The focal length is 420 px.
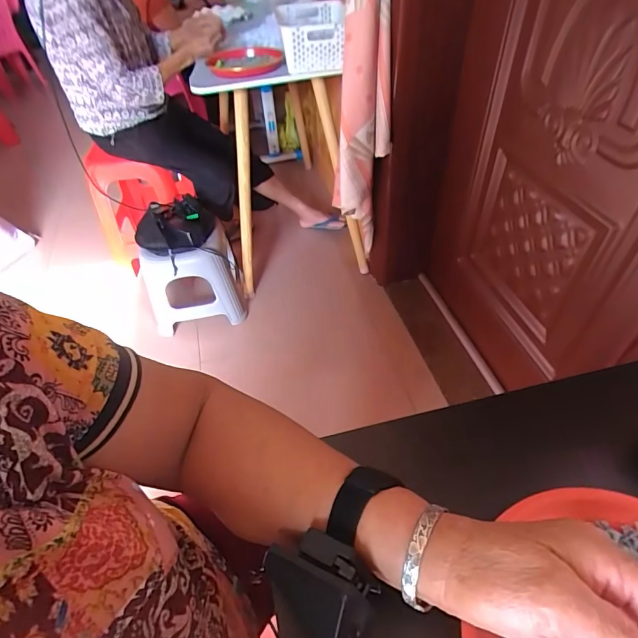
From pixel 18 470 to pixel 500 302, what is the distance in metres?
1.22

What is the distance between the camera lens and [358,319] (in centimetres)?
163.6

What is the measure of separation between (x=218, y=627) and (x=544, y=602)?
0.824 ft

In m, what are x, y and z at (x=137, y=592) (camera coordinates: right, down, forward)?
(-0.101, 0.153, 0.232)

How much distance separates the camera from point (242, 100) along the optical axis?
1.15 m

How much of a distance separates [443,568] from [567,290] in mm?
875

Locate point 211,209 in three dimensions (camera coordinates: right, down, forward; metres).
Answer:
(-0.374, -0.381, 1.443)

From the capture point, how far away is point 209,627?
0.997 feet

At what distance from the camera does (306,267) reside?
1.80 metres

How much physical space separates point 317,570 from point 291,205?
1.75 m

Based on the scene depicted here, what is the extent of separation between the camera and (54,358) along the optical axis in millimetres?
230

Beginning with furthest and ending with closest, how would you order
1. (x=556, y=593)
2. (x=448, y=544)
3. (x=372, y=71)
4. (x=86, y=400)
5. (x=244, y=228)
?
1. (x=244, y=228)
2. (x=372, y=71)
3. (x=86, y=400)
4. (x=448, y=544)
5. (x=556, y=593)

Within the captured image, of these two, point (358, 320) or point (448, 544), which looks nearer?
point (448, 544)

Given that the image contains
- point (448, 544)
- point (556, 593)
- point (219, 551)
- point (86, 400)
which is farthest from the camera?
point (219, 551)

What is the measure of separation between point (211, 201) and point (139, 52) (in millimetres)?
465

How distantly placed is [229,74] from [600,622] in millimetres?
1259

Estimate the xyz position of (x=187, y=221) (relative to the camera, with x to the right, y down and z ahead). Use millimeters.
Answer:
(-419, -309, 1327)

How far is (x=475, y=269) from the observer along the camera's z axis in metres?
1.29

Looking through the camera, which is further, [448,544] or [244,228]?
[244,228]

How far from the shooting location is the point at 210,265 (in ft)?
4.37

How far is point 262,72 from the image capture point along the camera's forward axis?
1.16 m

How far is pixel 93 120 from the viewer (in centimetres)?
127.4

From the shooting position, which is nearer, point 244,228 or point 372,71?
point 372,71
